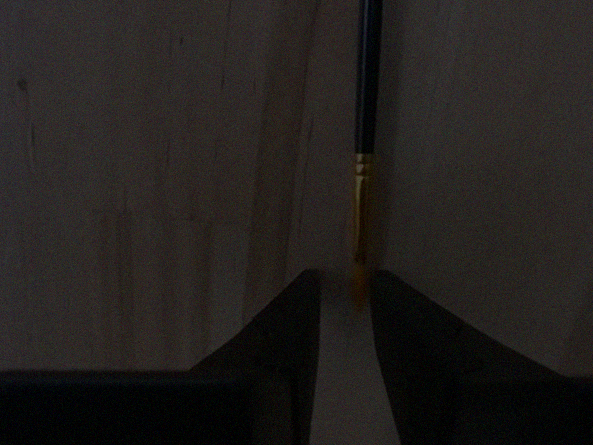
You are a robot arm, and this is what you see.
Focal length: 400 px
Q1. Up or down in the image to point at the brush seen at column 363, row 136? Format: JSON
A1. {"estimate": "up"}

